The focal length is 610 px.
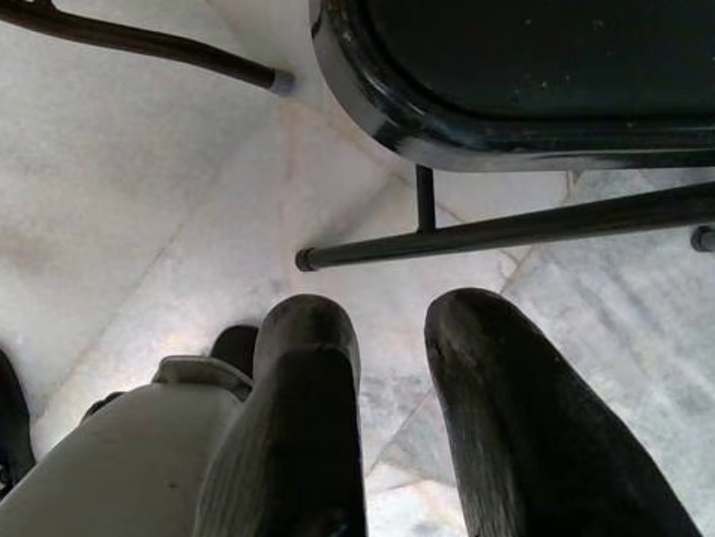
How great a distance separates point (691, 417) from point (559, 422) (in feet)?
2.401

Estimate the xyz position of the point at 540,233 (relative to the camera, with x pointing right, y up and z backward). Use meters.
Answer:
(0.121, 0.023, -0.411)

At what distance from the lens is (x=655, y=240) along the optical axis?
68.4cm

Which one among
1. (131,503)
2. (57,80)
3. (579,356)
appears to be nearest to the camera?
(131,503)

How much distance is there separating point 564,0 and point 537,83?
0.106 feet

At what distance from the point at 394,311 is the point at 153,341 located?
0.256 meters

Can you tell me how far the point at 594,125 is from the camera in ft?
0.782

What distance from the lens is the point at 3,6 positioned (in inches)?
17.31

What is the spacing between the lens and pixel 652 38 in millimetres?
238

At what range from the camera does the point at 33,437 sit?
602 mm

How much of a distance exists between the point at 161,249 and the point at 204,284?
57 mm

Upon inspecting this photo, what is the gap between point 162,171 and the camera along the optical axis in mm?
612

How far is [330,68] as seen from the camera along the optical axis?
0.247 m

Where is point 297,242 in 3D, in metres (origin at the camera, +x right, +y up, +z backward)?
(-0.063, 0.027, -0.631)

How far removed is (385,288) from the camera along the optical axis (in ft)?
2.114

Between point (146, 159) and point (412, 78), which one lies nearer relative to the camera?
point (412, 78)

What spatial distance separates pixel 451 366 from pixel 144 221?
57.7 centimetres

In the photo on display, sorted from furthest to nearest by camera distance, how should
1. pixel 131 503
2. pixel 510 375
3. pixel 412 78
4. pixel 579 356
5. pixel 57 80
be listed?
pixel 579 356
pixel 57 80
pixel 412 78
pixel 131 503
pixel 510 375

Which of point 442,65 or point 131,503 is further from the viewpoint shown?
point 442,65

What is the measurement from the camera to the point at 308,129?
2.062 ft

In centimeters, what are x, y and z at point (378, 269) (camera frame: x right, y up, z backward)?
(2.1, -0.1, -64.5)

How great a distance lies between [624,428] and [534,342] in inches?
0.61

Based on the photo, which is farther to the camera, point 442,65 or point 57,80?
point 57,80
